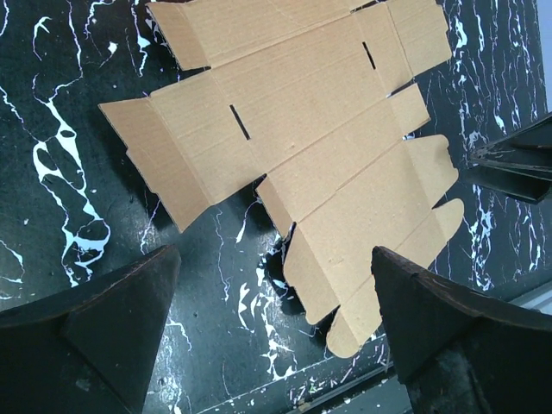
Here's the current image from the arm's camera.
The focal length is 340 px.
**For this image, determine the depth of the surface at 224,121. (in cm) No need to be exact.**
~26cm

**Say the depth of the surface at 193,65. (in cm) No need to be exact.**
~24cm

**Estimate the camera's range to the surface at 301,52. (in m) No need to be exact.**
~0.30m

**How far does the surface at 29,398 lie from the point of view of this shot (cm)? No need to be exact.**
~7cm

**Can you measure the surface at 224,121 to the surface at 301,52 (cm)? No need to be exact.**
~11cm

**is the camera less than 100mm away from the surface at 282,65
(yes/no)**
no

